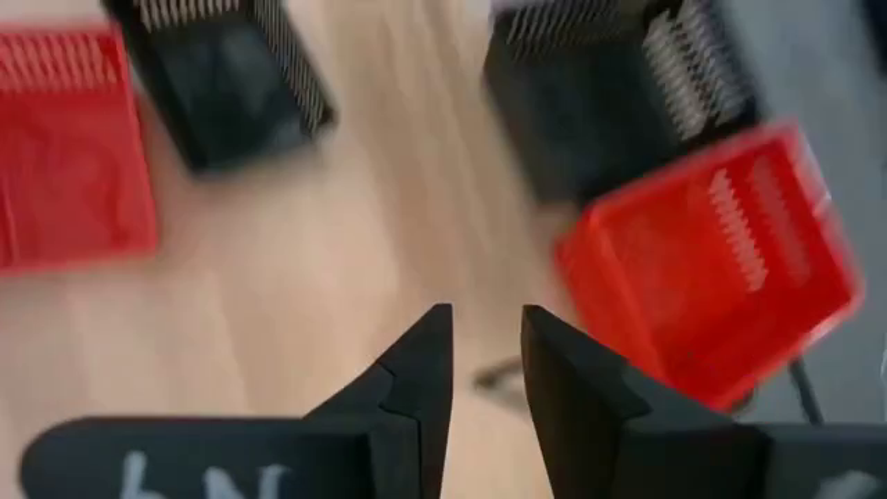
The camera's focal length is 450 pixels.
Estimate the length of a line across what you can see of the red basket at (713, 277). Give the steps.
True size ~ 12.9 cm
Edges: (664, 169), (764, 377)
Apparent size = sqrt((764 - 664)**2 + (377 - 169)**2) = 231 px
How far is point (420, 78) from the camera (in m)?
0.43
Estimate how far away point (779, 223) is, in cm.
30.2
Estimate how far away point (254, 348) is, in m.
0.35
